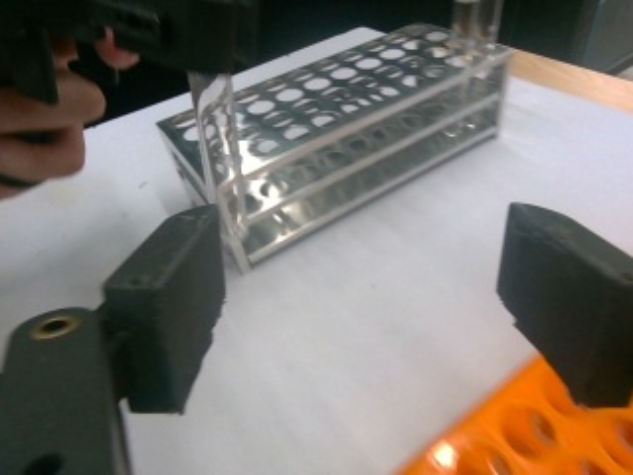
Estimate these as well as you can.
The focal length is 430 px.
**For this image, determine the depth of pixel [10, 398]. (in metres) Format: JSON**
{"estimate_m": 0.054}

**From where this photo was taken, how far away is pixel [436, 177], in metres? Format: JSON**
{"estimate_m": 0.332}

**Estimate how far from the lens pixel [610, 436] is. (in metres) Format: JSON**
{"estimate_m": 0.141}

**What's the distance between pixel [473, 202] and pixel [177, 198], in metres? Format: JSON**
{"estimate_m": 0.234}

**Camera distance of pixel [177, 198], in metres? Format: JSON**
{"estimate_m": 0.358}

